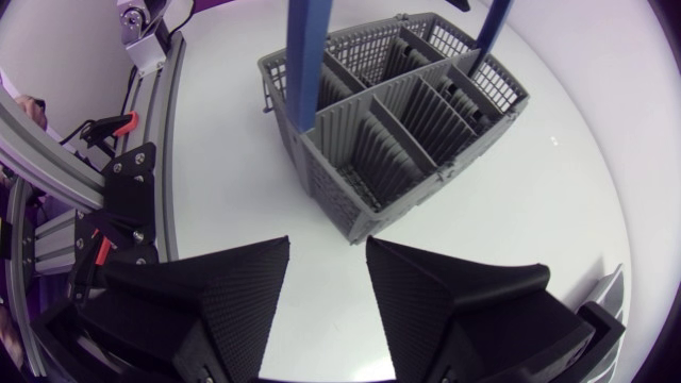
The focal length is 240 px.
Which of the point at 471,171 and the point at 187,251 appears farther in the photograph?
the point at 471,171

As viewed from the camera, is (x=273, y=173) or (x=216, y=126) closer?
(x=273, y=173)

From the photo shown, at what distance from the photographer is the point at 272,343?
7.49 inches

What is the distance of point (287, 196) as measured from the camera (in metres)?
0.25

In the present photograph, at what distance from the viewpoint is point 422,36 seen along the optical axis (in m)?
0.24

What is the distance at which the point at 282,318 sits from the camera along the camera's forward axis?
7.93 inches

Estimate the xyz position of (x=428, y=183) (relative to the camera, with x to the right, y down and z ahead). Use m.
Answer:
(0.058, 0.002, 0.135)

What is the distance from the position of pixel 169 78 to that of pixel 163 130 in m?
0.10

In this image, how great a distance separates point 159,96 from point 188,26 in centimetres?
28.6

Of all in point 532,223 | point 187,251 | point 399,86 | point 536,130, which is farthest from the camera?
point 536,130

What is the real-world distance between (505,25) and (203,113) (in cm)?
83.8

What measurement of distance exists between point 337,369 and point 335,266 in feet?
0.36

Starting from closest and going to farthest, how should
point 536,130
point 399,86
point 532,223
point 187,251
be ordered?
point 399,86, point 187,251, point 532,223, point 536,130

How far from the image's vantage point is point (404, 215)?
245 millimetres

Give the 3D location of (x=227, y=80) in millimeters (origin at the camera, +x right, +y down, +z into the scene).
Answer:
(-156, -149, 319)

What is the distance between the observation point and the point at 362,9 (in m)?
0.42

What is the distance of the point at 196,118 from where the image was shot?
0.29m

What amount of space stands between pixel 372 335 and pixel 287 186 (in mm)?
177

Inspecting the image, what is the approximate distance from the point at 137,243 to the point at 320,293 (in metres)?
0.19

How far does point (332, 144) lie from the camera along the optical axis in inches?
7.66

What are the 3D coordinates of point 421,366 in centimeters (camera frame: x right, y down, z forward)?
(3.1, 6.4, 6.0)

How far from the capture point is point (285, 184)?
10.07 inches

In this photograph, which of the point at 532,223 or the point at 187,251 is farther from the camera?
the point at 532,223
